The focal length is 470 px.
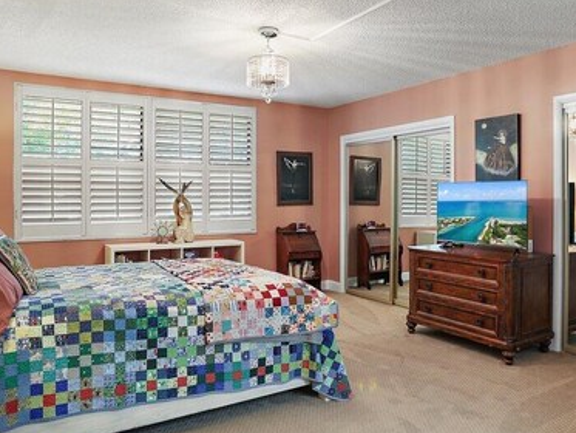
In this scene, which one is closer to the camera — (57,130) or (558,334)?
(558,334)

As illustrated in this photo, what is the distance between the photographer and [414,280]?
4.45 m

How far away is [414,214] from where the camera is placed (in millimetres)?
6013

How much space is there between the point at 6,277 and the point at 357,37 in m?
2.86

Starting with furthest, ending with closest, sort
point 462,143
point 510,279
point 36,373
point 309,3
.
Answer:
point 462,143
point 510,279
point 309,3
point 36,373

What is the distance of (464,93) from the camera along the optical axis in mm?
4648

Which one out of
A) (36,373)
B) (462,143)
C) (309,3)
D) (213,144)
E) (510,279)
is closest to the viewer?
(36,373)

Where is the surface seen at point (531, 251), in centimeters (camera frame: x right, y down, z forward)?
(212, 30, 402)

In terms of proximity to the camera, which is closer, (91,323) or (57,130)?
(91,323)

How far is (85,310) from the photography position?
2.48 metres

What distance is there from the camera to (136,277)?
3.27 meters

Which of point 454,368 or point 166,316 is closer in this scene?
point 166,316

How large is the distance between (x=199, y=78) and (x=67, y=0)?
1.99 meters

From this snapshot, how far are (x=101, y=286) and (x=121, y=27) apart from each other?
6.29 feet

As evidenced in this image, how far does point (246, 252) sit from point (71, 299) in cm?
354

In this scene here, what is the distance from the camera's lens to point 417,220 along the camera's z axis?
6060 millimetres

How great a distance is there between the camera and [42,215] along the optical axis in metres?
5.00

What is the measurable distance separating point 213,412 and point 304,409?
1.79ft

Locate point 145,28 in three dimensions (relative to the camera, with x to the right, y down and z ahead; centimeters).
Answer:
(-105, -141, 353)

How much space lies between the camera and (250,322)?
278 cm

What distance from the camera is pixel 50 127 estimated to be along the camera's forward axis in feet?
16.4

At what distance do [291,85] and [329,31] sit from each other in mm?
1756

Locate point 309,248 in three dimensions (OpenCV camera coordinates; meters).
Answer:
(0.29, 0.41, 6.21)
